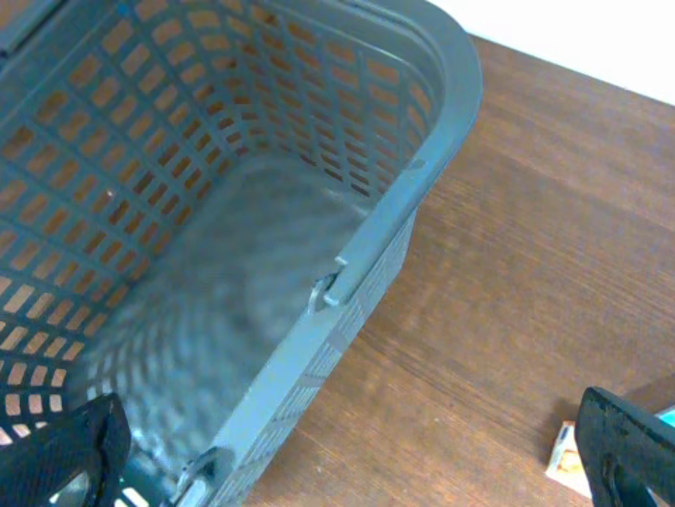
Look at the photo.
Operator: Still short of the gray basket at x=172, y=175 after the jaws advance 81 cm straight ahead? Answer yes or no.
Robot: no
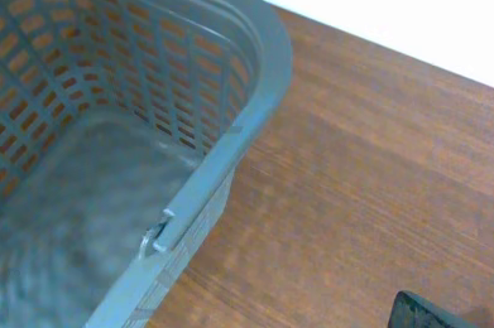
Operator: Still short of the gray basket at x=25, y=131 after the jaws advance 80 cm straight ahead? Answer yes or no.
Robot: no
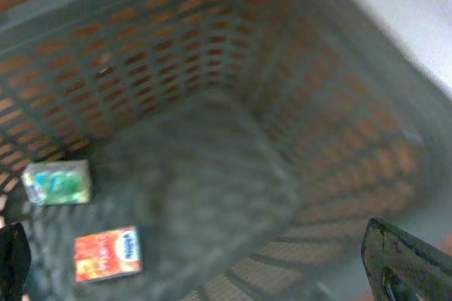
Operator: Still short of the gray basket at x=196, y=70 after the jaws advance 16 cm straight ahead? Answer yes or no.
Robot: yes
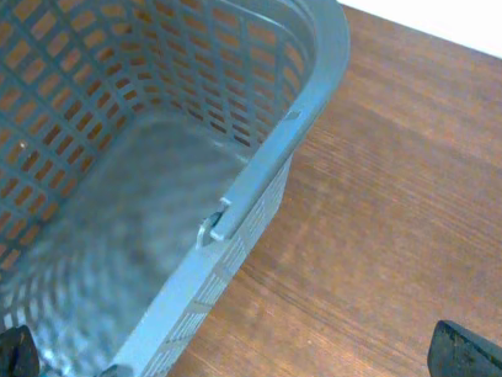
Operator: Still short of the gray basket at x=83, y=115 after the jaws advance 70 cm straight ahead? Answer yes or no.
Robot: no
